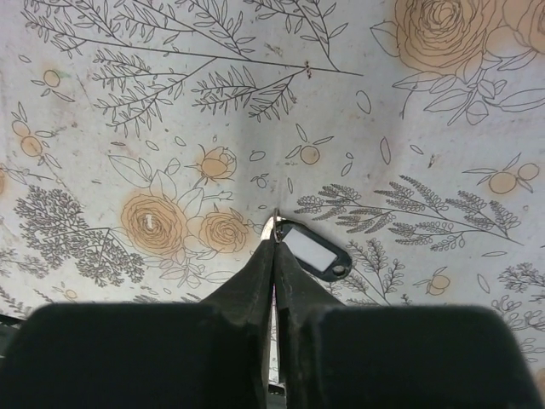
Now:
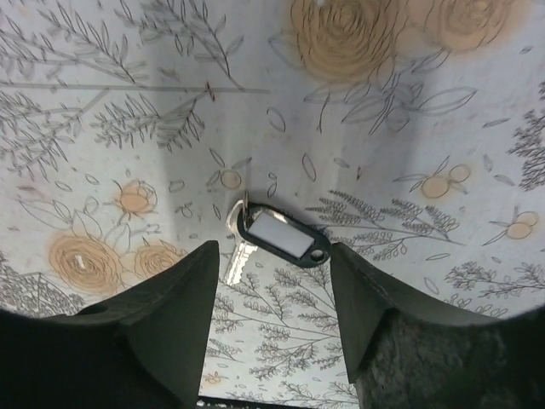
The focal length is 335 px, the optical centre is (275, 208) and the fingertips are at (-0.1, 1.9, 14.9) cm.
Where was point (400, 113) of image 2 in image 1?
[480, 107]
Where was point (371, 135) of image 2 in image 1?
[449, 126]
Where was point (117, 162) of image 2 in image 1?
[207, 127]
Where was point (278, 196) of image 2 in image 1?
[350, 176]
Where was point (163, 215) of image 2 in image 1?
[239, 183]
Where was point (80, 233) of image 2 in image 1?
[156, 192]
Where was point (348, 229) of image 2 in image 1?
[412, 216]
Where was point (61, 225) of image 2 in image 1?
[141, 183]
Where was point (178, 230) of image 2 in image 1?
[249, 199]
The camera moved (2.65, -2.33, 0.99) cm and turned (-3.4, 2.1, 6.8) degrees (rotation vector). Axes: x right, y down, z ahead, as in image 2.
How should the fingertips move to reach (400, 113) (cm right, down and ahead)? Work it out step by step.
Match in image 1: (480, 107)
Lens distortion: small
Without the rotation = (480, 107) rotated by (3.4, -2.1, -6.8) degrees = (453, 64)
Parallax in x = 453 - 400 = 53 px
Pixels from centre = 453 - 275 = 178 px
Depth = (focal length × move right - pixels from centre × move ahead) / parallax = (335 × 2.65 - 178 × 0.99) / 53 = (887.75 - 176.22) / 53 = 711.53 / 53 = 13.4 cm
Right of the camera = (x - centre x) × depth / focal length = (400 - 275) × 13.4 / 335 = 5.0 cm
Down from the camera = (y - centre y) × depth / focal length = (113 - 208) × 13.4 / 335 = -3.8 cm
Offset = (right, down, depth) - fingertips = (5.0, -3.8, 13.4) - (-0.1, 1.9, 14.9) = (5.1, -5.7, -1.5) cm
Would the fingertips close on that exact spot? no
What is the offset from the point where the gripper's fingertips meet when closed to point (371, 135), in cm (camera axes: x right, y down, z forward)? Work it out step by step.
Match in image 1: (449, 126)
Lens distortion: small
Without the rotation = (449, 126) rotated by (3.4, -2.1, -6.8) degrees = (425, 87)
Parallax in x = 425 - 371 = 54 px
Pixels from centre = 425 - 275 = 150 px
Depth = (focal length × move right - pixels from centre × move ahead) / parallax = (335 × 2.65 - 150 × 0.99) / 54 = (887.75 - 148.5) / 54 = 739.25 / 54 = 13.7 cm
Right of the camera = (x - centre x) × depth / focal length = (371 - 275) × 13.7 / 335 = 3.9 cm
Down from the camera = (y - centre y) × depth / focal length = (135 - 208) × 13.7 / 335 = -3.0 cm
Offset = (right, down, depth) - fingertips = (3.9, -3.0, 13.7) - (-0.1, 1.9, 14.9) = (4.0, -4.9, -1.2) cm
Would the fingertips close on that exact spot? no
